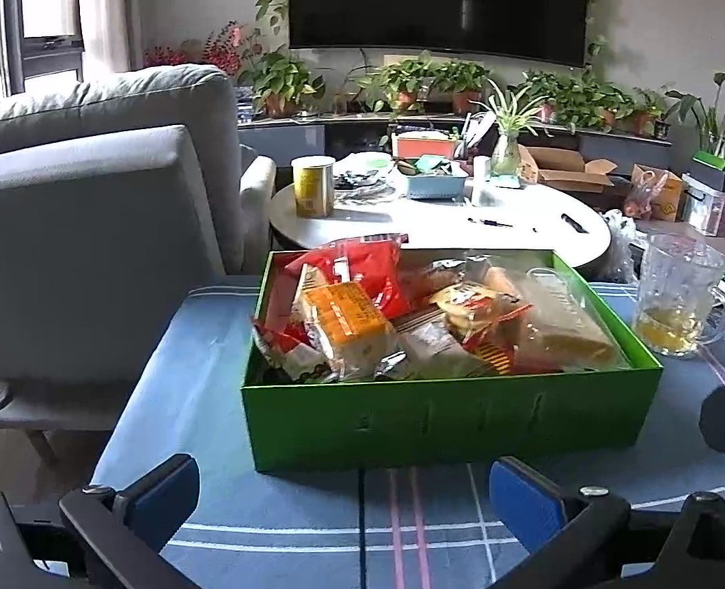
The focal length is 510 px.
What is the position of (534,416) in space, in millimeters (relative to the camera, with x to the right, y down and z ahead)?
(111, 76, 310)

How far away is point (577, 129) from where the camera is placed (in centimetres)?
246.2

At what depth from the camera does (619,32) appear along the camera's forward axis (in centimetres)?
246.8

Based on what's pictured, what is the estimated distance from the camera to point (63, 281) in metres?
0.61

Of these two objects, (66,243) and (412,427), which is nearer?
(412,427)

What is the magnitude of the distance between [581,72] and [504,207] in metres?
2.01

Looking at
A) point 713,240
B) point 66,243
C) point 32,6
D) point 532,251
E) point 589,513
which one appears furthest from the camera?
point 713,240

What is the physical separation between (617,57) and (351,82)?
1.59 m

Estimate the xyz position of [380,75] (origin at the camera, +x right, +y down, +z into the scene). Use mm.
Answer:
(95, -1096, 2401)

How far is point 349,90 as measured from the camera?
253.5 cm

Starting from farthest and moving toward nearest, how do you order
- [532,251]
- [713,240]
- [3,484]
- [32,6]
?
[713,240], [32,6], [3,484], [532,251]

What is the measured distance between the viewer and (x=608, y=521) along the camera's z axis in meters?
0.08

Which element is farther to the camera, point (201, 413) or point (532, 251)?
point (532, 251)

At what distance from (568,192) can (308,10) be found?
5.084ft

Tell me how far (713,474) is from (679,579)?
1.091 ft

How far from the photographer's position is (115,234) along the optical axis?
562 mm

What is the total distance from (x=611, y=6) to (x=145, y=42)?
8.410ft

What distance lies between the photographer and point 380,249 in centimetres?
41.4

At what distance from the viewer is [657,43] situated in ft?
8.22

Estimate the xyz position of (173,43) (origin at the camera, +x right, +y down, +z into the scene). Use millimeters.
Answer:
(-935, -1297, 2258)

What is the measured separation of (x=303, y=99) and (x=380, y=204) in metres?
1.47

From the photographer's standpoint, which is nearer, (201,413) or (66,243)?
(201,413)

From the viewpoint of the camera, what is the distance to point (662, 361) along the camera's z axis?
16.92 inches
